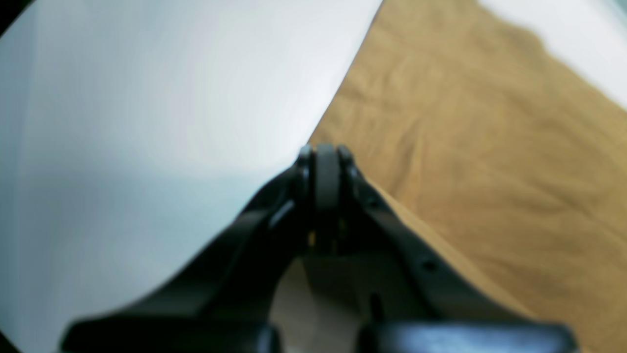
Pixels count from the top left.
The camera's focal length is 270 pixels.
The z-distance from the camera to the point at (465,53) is 29.3 cm.
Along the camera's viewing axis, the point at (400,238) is 7.1 cm out.
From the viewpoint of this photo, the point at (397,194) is 22.0 cm away.
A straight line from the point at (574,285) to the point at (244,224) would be 29.1 cm long.
